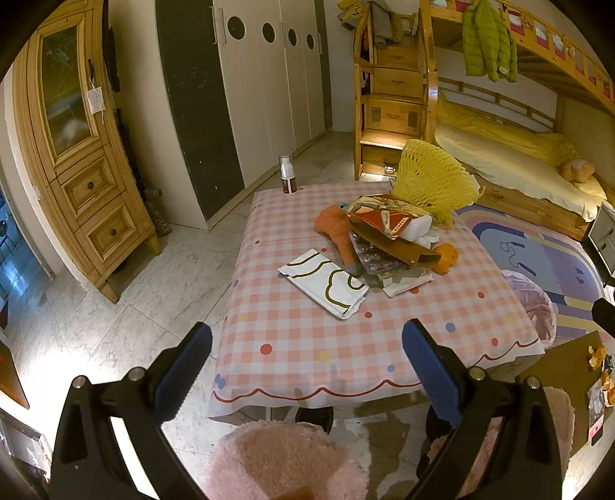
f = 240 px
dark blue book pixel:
Dark blue book not found
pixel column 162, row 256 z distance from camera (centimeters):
109
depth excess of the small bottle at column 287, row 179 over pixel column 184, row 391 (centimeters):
44
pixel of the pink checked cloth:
column 307, row 330
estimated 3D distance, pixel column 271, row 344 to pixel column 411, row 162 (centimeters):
39
